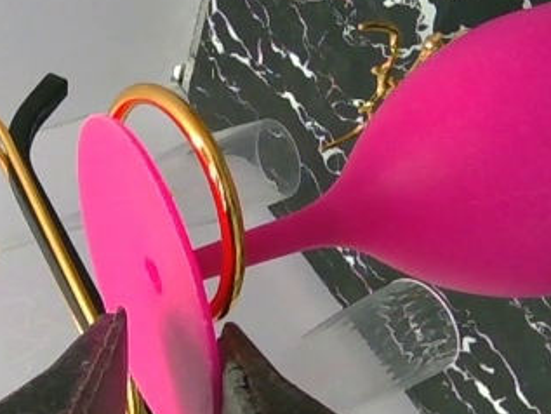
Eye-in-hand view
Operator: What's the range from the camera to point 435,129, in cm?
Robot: Approximately 15.0 centimetres
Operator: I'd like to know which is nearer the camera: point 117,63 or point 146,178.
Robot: Point 146,178
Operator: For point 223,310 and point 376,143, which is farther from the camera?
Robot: Point 376,143
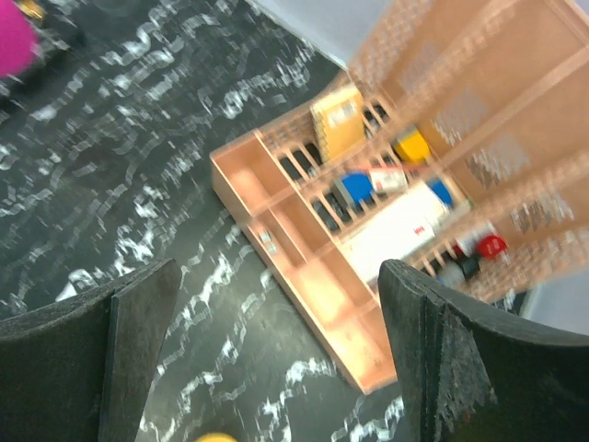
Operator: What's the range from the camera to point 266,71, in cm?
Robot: Approximately 57.2 centimetres
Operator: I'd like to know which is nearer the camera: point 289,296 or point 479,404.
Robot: Point 479,404
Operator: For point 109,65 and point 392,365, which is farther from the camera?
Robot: Point 109,65
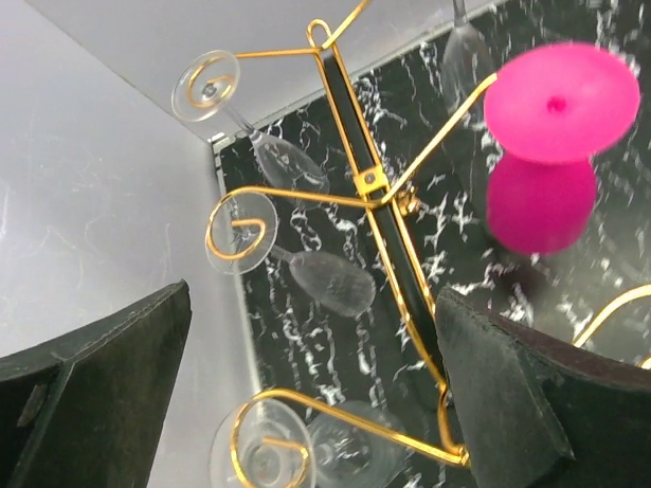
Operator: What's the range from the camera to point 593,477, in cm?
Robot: Approximately 6.8 centimetres
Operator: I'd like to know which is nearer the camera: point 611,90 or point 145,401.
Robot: Point 145,401
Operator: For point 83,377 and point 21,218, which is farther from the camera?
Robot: Point 21,218
